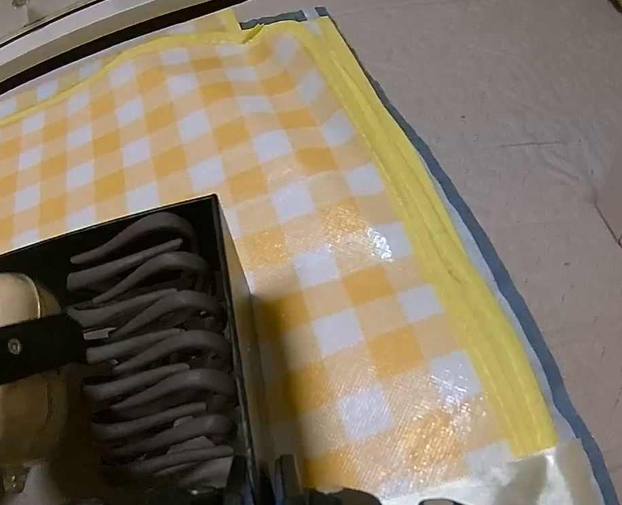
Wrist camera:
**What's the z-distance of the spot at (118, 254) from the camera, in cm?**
It's roughly 19 centimetres from the lens.

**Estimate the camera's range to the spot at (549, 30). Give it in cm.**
The depth is 40 centimetres.

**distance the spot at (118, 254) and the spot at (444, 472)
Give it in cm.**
The distance is about 15 centimetres.

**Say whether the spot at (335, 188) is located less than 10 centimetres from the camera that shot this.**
Nope.

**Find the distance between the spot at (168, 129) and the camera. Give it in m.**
0.31 metres or so.

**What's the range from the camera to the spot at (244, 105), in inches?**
Depth: 12 inches.

